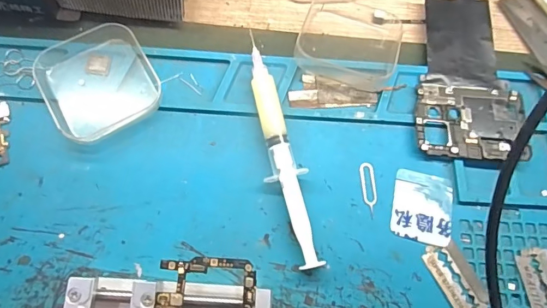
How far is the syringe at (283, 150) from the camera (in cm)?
24.4
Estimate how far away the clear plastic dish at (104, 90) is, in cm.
25.2
